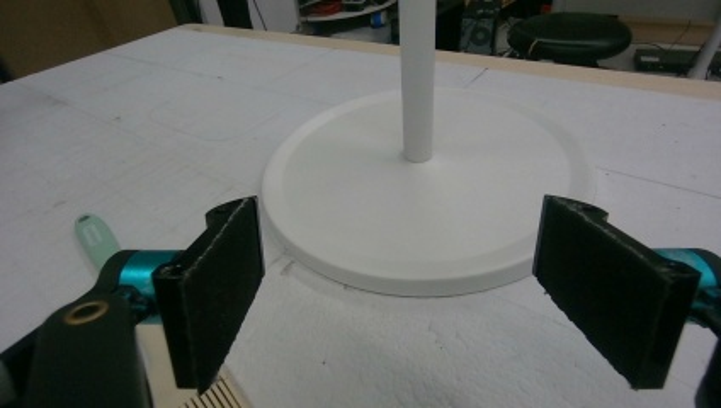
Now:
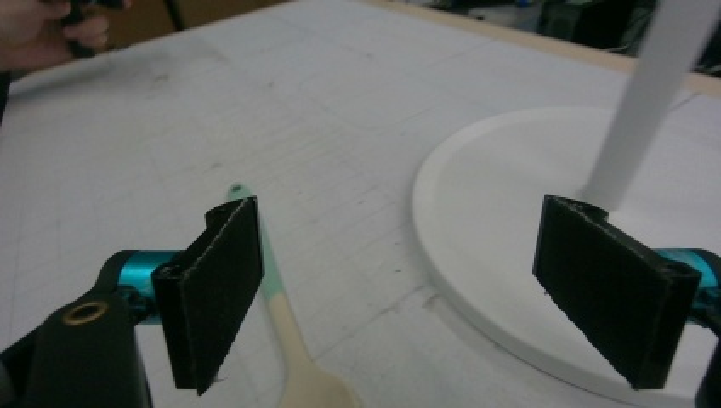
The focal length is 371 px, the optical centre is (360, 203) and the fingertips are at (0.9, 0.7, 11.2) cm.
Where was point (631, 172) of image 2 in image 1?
[429, 126]
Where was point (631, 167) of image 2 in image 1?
[427, 122]
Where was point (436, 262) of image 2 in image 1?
[288, 236]
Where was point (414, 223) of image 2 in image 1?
[265, 208]
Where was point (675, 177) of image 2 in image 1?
[471, 128]
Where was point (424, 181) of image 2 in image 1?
[272, 171]
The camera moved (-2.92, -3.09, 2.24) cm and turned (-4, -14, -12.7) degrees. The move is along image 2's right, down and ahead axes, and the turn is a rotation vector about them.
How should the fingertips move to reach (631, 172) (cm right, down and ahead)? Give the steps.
In image 1: (429, 126)
Lens distortion: small
With the camera's turn undone = (429, 126) rotated by (4, 14, 12.7) degrees = (551, 120)
Disparity in x = 551 − 631 = -80 px
Pixels from centre = 551 − 360 = 191 px
Depth = (focal length × move right − pixels from centre × move ahead) / disparity = (371 × (-2.92) − 191 × 2.24) / (-80) = (-1083.32 − 427.84) / (-80) = -1511.16 / (-80) = 18.9 cm
Right of the camera ≈ 14.0 cm
Down from the camera ≈ -1.6 cm
Offset = (right, down, depth) − fingertips = (14.0, -1.6, 18.9) − (0.9, 0.7, 11.2) = (13.1, -2.3, 7.7) cm
Would closing now pinch that exact spot? no
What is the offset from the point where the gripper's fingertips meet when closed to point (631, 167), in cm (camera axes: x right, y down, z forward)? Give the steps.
In image 1: (427, 122)
Lens distortion: small
With the camera's turn undone = (427, 122) rotated by (4, 14, 12.7) degrees = (550, 116)
Disparity in x = 550 − 631 = -81 px
Pixels from centre = 550 − 360 = 190 px
Depth = (focal length × move right − pixels from centre × move ahead) / disparity = (371 × (-2.92) − 190 × 2.24) / (-81) = (-1083.32 − 425.6) / (-81) = -1508.92 / (-81) = 18.6 cm
Right of the camera ≈ 13.8 cm
Down from the camera ≈ -1.8 cm
Offset = (right, down, depth) − fingertips = (13.8, -1.8, 18.6) − (0.9, 0.7, 11.2) = (12.9, -2.5, 7.4) cm
Would closing now pinch that exact spot? no
